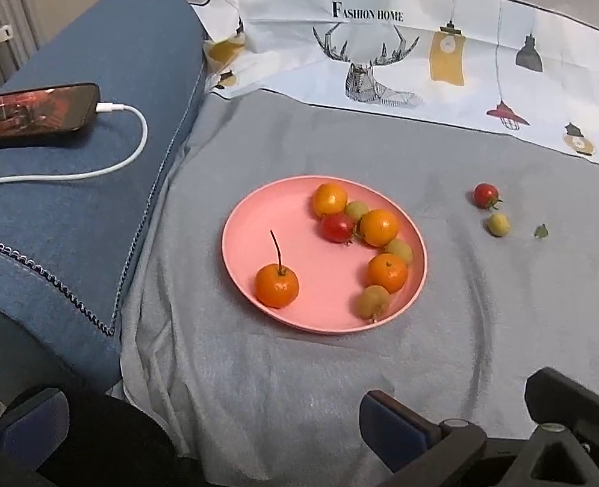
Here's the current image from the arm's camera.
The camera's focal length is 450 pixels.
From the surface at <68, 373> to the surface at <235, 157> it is 12.8 in.
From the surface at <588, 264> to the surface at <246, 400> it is 17.1 in.
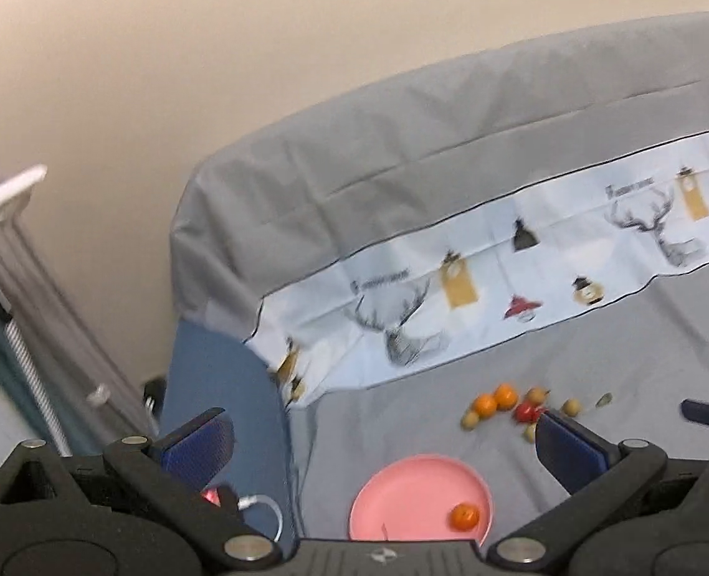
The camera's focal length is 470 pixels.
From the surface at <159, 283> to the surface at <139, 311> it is 4.3 in.
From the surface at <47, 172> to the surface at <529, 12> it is 46.0 in.
